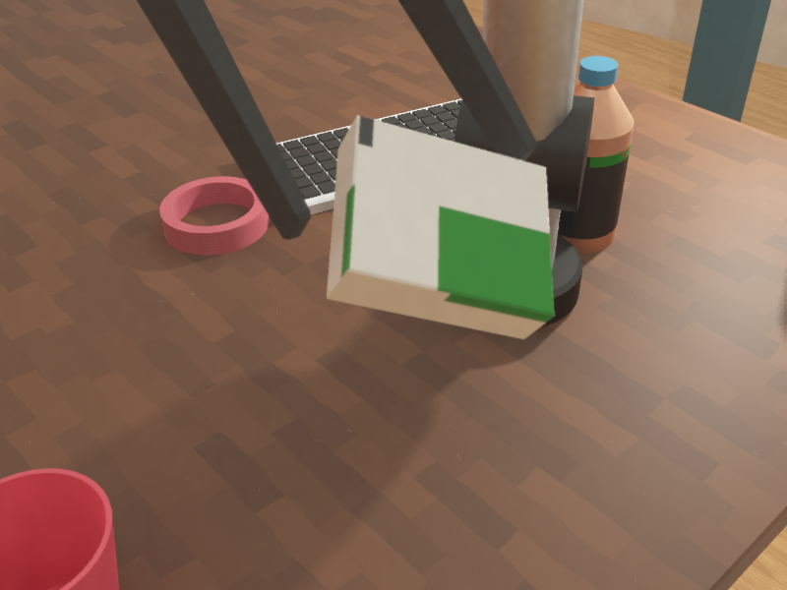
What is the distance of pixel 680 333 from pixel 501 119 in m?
0.402

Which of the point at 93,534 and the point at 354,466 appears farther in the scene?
the point at 354,466

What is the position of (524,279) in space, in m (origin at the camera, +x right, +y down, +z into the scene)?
(0.045, -0.005, 0.293)

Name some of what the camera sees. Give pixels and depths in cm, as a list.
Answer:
- box (440, 231): 28.8 cm

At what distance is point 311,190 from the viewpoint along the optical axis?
2.703 feet

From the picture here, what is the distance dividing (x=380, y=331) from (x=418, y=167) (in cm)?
39.6

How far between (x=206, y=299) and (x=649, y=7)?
2.980 metres

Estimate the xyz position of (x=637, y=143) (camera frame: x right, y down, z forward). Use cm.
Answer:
(26.2, -16.3, 91.9)

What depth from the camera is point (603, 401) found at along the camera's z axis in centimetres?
62.0

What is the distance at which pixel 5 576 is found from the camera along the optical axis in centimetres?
47.9

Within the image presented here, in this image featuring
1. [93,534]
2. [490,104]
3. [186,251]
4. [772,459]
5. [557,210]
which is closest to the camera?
[490,104]

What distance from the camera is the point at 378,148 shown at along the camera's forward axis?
29.4cm

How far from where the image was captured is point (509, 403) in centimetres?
62.0

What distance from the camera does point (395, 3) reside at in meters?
1.265

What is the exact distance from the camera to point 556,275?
68.1 cm

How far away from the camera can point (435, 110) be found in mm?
951

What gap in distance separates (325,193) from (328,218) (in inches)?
1.04

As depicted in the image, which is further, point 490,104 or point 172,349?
point 172,349
